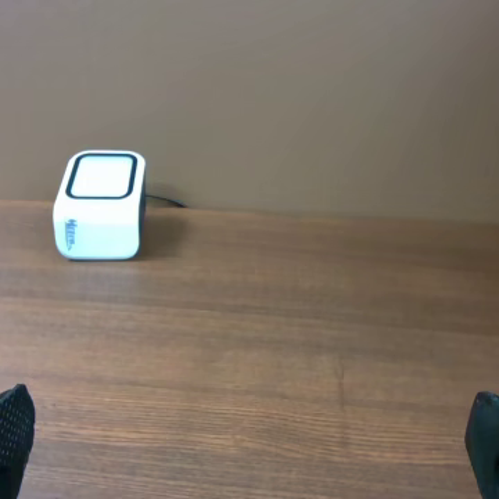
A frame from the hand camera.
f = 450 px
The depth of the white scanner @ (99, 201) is 0.480 m.
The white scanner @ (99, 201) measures 0.093 m across.
